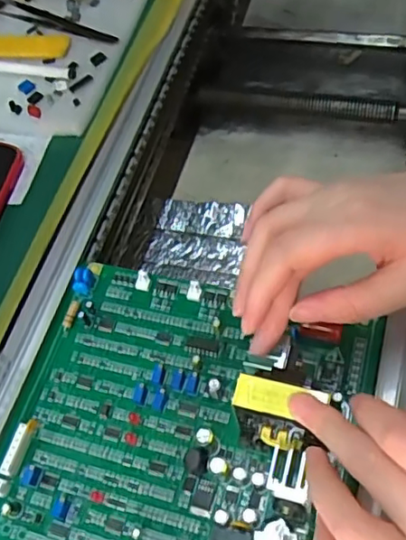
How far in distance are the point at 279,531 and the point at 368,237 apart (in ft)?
0.434

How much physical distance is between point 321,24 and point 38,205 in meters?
0.379

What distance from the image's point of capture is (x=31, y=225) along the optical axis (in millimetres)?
389

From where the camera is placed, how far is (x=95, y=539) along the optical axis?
289 mm

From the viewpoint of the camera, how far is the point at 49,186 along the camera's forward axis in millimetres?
405

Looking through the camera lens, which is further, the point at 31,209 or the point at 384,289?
the point at 31,209

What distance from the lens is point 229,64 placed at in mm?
575

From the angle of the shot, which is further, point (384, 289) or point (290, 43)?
point (290, 43)

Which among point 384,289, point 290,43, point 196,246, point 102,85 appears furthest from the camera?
point 290,43

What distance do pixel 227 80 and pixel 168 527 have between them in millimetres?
431

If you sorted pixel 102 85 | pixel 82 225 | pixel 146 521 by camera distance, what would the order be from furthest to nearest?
1. pixel 102 85
2. pixel 82 225
3. pixel 146 521

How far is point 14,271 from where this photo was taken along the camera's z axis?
367 mm

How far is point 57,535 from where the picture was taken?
0.292 meters

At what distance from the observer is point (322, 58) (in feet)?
1.868

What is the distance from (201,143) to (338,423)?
14.62 inches

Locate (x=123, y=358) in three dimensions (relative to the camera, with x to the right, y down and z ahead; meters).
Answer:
(-0.046, 0.052, 0.337)

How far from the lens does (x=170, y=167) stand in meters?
0.544

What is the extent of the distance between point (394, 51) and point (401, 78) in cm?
2.5

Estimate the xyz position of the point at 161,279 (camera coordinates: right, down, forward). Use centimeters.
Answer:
(-2.6, 0.6, 35.8)

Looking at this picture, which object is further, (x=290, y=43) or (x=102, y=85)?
(x=290, y=43)

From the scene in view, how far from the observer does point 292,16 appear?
618mm

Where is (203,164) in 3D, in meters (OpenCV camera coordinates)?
(0.000, -0.097, 0.543)

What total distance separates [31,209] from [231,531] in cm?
24.3
